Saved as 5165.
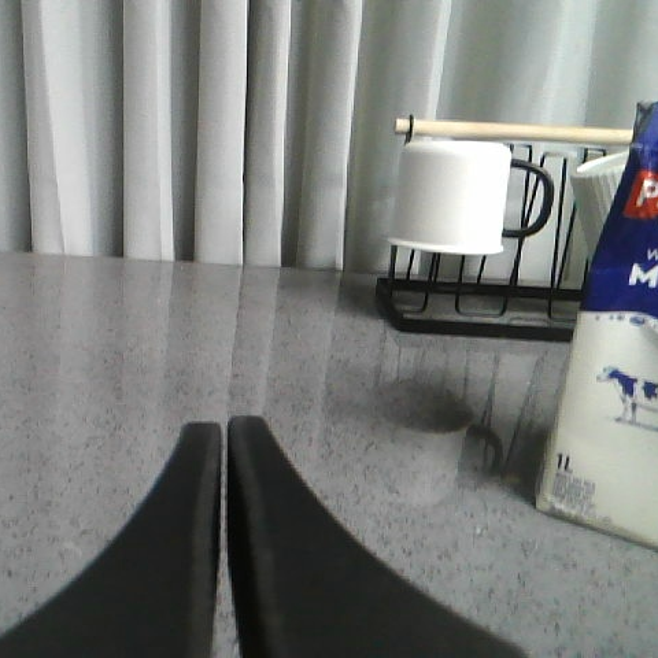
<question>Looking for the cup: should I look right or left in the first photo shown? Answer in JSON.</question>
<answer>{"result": "right"}</answer>
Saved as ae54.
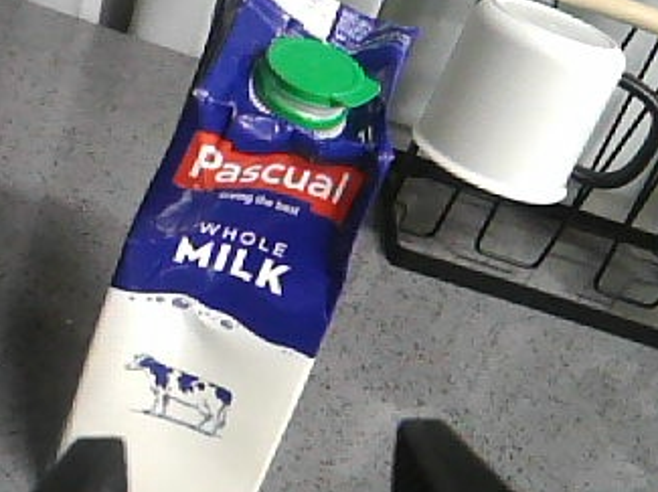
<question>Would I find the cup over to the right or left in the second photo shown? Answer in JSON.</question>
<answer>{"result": "right"}</answer>
